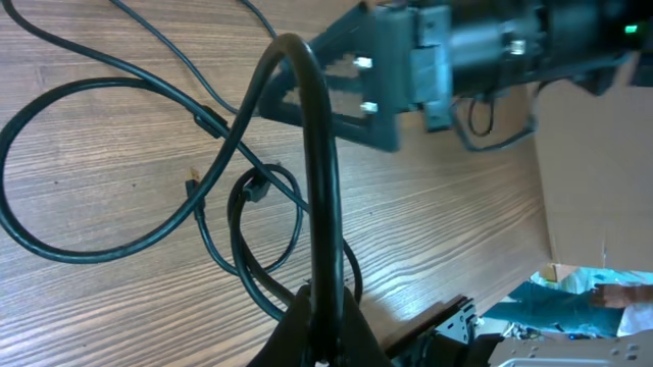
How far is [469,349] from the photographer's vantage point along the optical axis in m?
0.49

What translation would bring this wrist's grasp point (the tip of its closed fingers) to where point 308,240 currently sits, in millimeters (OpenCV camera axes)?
(-24, 42, 360)

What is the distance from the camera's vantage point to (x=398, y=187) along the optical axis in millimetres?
556

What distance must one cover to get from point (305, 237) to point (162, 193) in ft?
0.61

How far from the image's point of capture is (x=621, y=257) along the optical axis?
2.428 ft

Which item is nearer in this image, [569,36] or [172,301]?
[569,36]

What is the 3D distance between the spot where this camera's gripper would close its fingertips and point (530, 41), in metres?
0.18

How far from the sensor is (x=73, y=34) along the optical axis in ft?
1.05

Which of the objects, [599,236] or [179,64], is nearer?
[179,64]

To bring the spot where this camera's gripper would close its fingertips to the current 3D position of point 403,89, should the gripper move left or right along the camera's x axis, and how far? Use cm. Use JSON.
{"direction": "right", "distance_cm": 3.9}

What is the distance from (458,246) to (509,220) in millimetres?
198

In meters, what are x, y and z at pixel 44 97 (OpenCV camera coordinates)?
(-0.264, -0.082, 0.305)

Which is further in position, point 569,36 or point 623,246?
point 623,246

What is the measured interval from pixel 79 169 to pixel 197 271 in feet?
0.51

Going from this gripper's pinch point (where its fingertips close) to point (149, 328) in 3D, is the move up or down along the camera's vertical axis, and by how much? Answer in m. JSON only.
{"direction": "down", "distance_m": 0.117}

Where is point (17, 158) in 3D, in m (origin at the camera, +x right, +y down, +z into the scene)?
(-0.277, -0.023, 0.293)

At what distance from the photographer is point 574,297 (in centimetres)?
138.4

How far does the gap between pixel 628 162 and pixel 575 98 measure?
0.575 ft

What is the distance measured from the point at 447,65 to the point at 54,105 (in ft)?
1.14

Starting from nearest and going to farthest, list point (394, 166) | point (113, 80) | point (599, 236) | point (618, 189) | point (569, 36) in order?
point (569, 36) → point (113, 80) → point (394, 166) → point (618, 189) → point (599, 236)

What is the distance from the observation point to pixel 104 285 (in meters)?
0.32

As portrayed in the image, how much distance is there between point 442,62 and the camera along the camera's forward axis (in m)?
0.17

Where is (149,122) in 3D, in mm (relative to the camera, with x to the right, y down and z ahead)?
(-191, -66, 353)

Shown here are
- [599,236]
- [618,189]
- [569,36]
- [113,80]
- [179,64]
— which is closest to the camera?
[569,36]

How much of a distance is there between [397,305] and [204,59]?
1.505 ft

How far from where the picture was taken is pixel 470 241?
2.174 feet

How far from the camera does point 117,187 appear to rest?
1.096 feet
